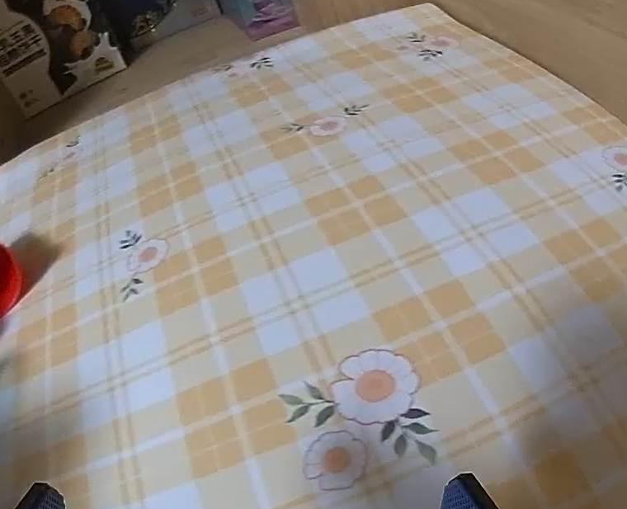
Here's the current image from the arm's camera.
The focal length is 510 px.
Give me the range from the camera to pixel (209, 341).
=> 265 millimeters
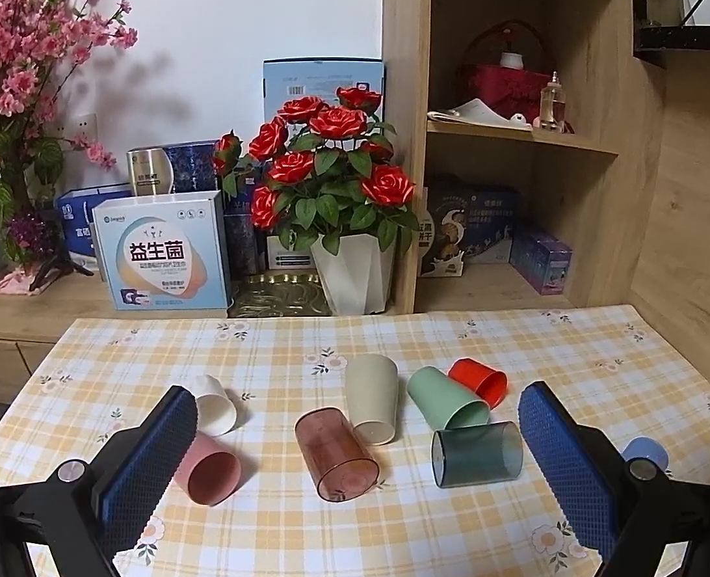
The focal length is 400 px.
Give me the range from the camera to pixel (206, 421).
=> 471 millimeters
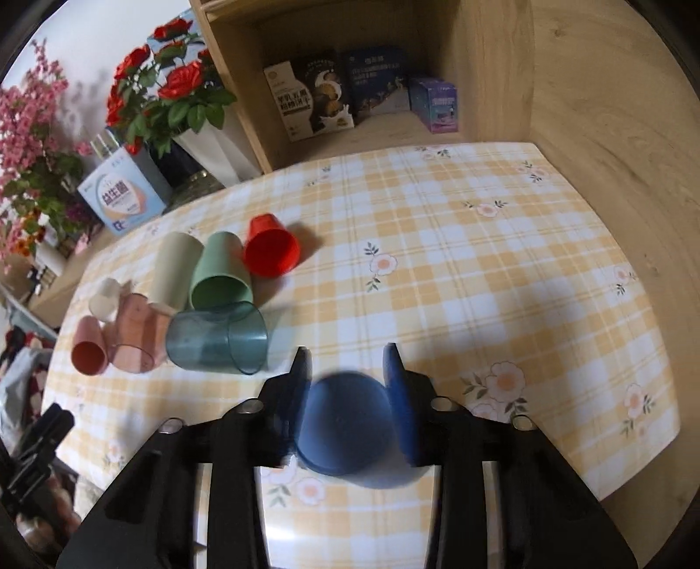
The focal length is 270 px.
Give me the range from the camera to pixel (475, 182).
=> 361 millimeters
